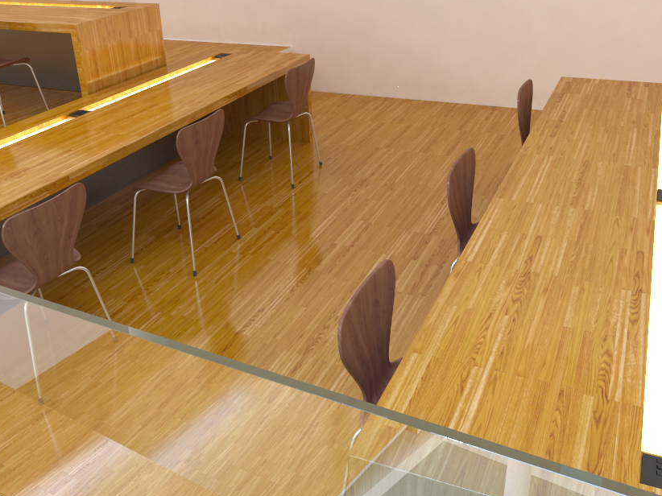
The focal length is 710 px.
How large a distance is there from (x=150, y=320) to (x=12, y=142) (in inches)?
44.1

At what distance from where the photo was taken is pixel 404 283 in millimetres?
3200

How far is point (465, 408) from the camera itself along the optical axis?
152cm

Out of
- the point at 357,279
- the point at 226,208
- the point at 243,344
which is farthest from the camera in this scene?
the point at 226,208

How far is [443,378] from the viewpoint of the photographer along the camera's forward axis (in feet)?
5.30

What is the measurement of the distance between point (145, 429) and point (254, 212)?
2383mm

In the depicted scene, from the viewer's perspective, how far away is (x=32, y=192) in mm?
2681

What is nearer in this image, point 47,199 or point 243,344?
point 243,344

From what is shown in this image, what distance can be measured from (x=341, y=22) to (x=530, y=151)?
3.35 m

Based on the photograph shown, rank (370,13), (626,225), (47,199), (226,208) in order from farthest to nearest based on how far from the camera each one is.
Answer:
(370,13)
(226,208)
(47,199)
(626,225)

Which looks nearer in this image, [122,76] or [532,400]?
[532,400]

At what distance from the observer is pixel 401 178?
4330 mm

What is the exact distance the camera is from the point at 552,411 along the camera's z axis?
4.96 ft

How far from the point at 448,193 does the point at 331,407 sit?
1306 millimetres

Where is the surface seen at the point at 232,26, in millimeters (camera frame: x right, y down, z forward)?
(-873, -1956, 6265)

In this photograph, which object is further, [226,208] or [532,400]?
[226,208]

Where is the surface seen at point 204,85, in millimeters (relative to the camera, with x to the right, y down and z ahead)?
(-721, -928, 4052)

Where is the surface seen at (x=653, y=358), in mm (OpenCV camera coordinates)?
(758, 260, 1703)

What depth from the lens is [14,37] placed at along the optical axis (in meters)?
4.95

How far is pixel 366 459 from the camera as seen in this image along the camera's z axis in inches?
52.0

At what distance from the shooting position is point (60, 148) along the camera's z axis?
3.12 metres

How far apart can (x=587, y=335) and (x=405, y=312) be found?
1.28 meters

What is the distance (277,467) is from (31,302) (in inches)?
26.9
